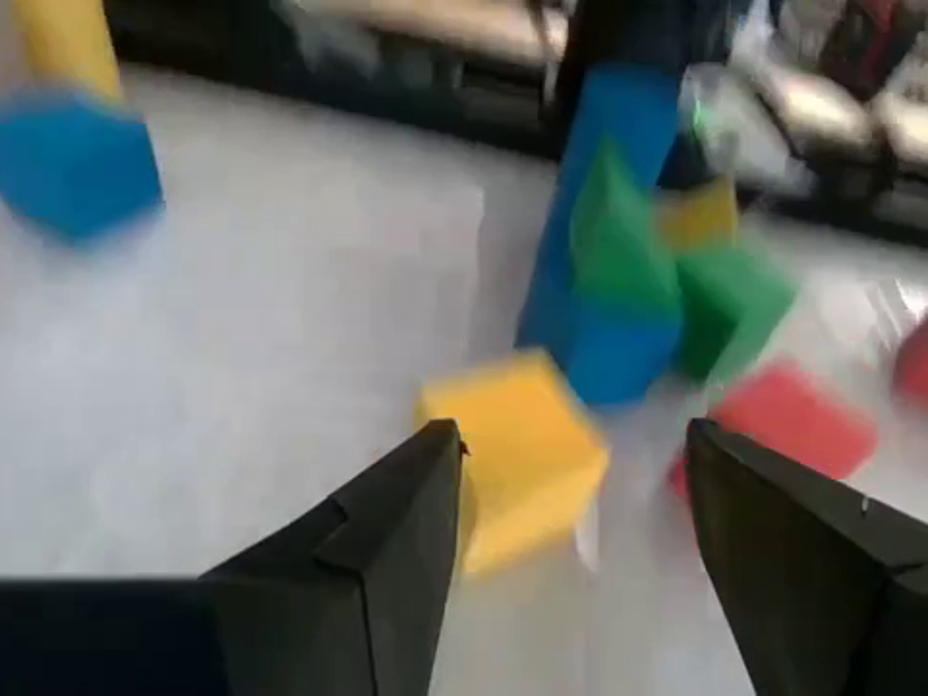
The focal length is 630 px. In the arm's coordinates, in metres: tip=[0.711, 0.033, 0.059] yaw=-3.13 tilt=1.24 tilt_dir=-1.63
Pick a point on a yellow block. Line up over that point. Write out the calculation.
Yellow block: at (517, 455)
Spot straight below the gripper: (535, 529)
Offset right in the image ≈ -0.006 m
Offset up in the image ≈ 0.010 m
Image right, in the arm's axes = (cos(yaw), sin(yaw)) = (cos(-3.13), sin(-3.13)) = (-1.000, -0.012)
Image up, in the arm's axes = (-sin(yaw), cos(yaw)) = (0.012, -1.000)
Move = offset right * image right + offset up * image up = -0.006 * (-1.000, -0.012) + 0.010 * (0.012, -1.000) = (0.006, -0.010) m
New position = tip + move = (0.711, 0.033) + (0.006, -0.010) = (0.717, 0.023) m
Length of the move = sqrt(0.006^2 + (-0.010)^2) = 0.012 m
Lined up to begin with (within 0.02 m)? 0.012 < 0.02, so yes
